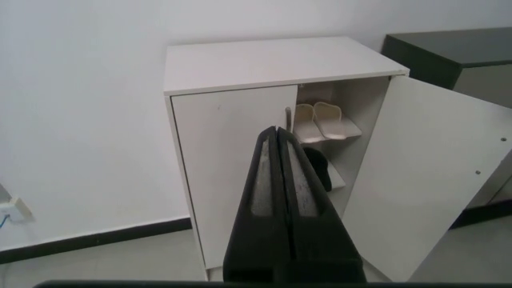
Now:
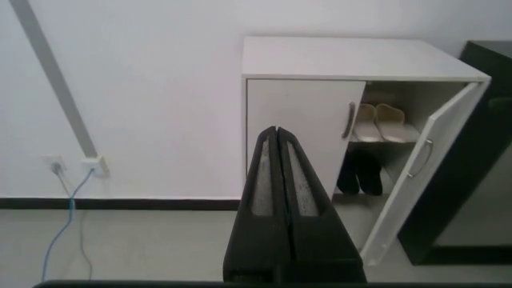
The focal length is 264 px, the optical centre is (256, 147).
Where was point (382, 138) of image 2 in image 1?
[323, 137]
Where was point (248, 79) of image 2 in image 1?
[172, 96]
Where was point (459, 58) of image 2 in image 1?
[381, 51]
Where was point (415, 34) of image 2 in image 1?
[340, 32]
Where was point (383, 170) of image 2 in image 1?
[330, 165]
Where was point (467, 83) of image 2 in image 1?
[391, 76]
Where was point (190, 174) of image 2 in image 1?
[133, 200]
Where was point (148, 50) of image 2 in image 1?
[55, 71]
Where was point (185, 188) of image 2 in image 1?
[129, 216]
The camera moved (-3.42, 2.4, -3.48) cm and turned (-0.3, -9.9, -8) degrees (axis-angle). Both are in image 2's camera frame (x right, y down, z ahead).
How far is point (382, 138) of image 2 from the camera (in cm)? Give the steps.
Match in image 1: (323, 137)
Lens distortion: small
Without the rotation = (323, 137) rotated by (0.3, 9.9, 8) degrees = (375, 148)
Parallax in y = 148 - 138 = 10 px
Pixels from centre = 148 - 147 = 1 px
Depth = (focal length * move down - pixels from centre * move ahead) / parallax = (264 * 2.4 - 1 * (-3.48)) / 10 = (633.6 - (-3.48)) / 10 = 637.08 / 10 = 63.7 cm
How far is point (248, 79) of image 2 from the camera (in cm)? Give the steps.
Match in image 1: (172, 96)
Lens distortion: small
Without the rotation = (172, 96) rotated by (0.3, 9.9, 8) degrees = (227, 89)
Parallax in x = 227 - 248 = -21 px
Pixels from centre = 227 - 256 = -29 px
Depth = (focal length * move right - pixels from centre * move ahead) / parallax = (264 * (-3.42) - (-29) * (-3.48)) / (-21) = (-902.88 - 100.92) / (-21) = -1003.8 / (-21) = 47.8 cm
